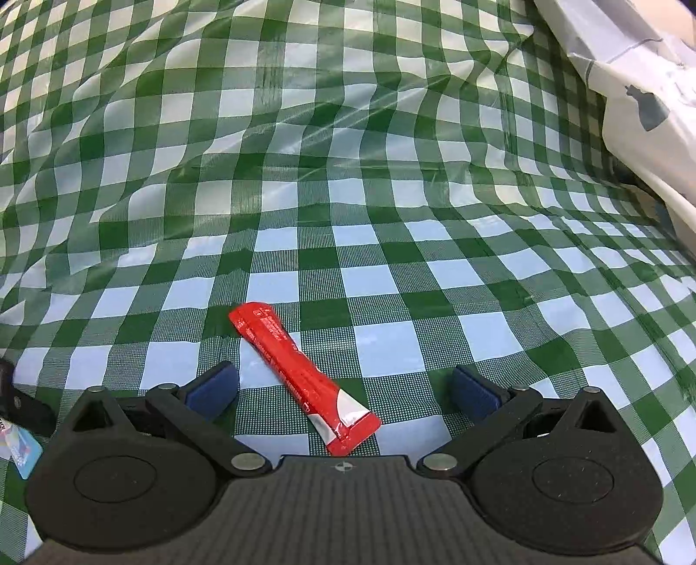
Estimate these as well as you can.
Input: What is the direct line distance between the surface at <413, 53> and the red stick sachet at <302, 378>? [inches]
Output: 13.3 inches
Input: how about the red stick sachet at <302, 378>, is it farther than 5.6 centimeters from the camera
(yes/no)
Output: yes
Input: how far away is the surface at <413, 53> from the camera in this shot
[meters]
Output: 0.278 meters
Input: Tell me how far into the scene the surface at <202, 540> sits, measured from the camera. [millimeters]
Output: 34 millimeters
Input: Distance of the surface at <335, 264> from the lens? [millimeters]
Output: 214 millimeters
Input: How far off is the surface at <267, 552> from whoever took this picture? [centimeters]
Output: 3.4 centimeters
